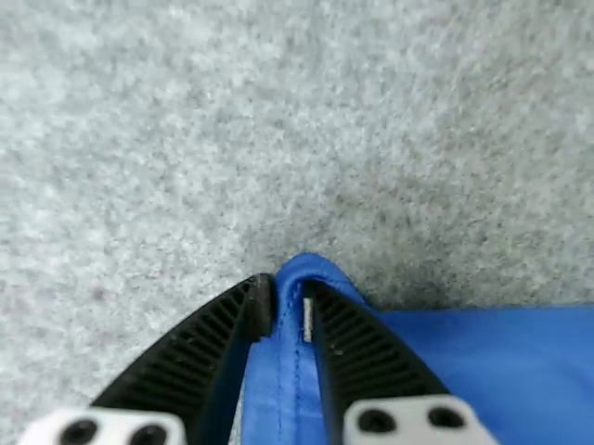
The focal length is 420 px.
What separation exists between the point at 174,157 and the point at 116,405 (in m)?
0.058

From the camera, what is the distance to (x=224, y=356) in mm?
95

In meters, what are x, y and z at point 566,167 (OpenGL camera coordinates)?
(0.074, 0.013, -0.111)

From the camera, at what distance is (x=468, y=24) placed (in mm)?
101

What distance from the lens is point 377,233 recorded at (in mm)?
115

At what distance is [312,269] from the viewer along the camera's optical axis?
4.48 inches

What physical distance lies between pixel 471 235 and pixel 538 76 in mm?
43

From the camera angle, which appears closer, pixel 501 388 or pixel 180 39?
pixel 180 39

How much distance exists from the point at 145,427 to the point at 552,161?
0.113 meters

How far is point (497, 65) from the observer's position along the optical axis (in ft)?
0.340

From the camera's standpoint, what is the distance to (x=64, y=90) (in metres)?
0.102

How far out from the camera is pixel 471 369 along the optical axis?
0.388 feet

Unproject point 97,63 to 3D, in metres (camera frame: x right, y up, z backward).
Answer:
(-0.044, 0.037, -0.100)

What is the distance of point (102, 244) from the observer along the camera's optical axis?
114mm

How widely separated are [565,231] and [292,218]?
0.075 m

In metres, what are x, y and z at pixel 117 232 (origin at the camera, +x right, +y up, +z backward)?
(-0.045, -0.004, -0.113)

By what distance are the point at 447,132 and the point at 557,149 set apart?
2.9cm

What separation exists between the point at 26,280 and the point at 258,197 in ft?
0.222

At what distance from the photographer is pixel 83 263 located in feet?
0.378
